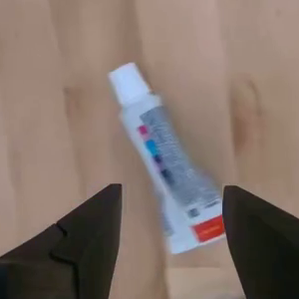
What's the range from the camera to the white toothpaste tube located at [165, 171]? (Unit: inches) approx. 6.6 in
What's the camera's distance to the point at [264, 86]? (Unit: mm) approx. 166 mm
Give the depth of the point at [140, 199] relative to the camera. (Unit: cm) approx. 18.9 cm
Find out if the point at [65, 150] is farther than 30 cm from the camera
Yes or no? no
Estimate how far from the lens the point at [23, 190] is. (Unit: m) approx. 0.207 m
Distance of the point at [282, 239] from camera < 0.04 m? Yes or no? no
